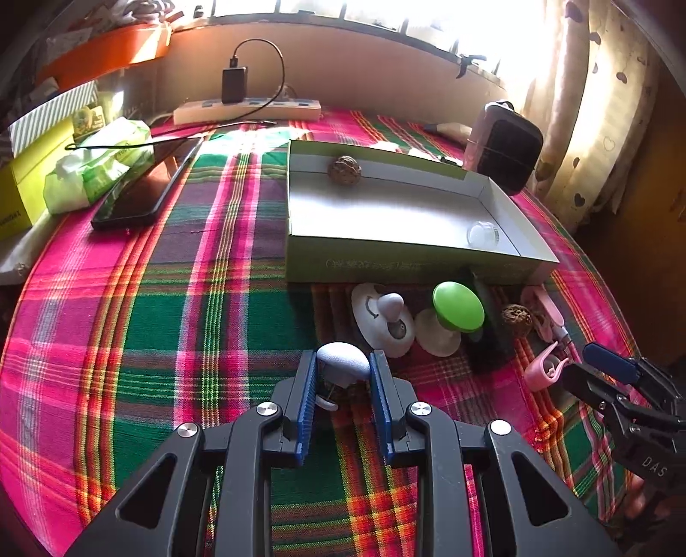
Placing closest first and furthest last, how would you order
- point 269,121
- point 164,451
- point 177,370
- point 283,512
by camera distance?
point 164,451 → point 283,512 → point 177,370 → point 269,121

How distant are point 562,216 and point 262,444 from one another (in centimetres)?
113.1

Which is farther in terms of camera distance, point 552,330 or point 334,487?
point 552,330

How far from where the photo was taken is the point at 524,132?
9.97 inches

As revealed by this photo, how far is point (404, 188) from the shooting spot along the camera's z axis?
25.7cm

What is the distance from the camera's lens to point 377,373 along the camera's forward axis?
0.099 meters

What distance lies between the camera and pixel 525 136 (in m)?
0.257

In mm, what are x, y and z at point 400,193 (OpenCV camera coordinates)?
(59, -98, 249)

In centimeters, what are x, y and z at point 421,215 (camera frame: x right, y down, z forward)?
(7.4, -7.0, 23.2)

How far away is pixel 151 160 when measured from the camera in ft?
0.733

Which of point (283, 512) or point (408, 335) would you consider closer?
point (283, 512)

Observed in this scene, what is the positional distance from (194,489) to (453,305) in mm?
136

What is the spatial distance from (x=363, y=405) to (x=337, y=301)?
0.062 m

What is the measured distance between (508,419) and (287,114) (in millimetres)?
468

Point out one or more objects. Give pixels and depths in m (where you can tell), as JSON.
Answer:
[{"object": "plaid tablecloth", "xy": [171, 326], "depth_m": 0.122}, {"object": "clear cap", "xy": [483, 234]}, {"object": "walnut", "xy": [344, 170], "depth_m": 0.216}, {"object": "small grey-white knob", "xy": [343, 361], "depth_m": 0.107}]

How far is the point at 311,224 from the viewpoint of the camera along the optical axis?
191mm

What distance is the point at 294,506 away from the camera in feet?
0.274

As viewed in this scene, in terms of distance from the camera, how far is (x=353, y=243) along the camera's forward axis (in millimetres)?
135
